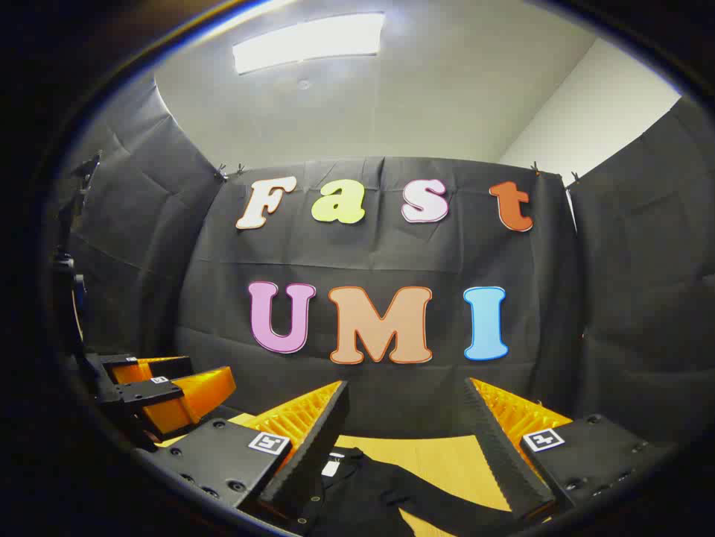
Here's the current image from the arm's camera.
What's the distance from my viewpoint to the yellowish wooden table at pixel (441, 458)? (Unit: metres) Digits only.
0.496

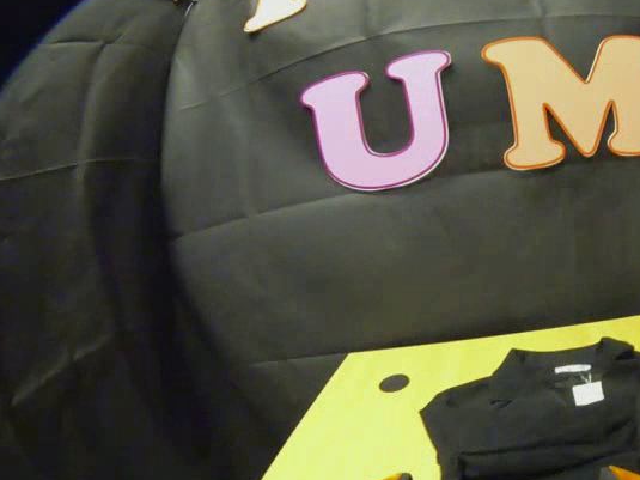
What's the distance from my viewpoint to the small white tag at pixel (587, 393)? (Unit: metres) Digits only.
0.304

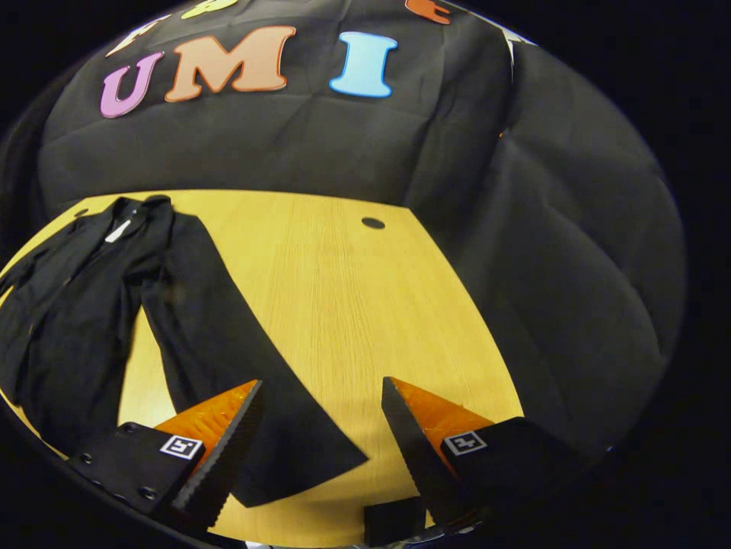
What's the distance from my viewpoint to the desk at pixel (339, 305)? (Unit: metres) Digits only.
0.312

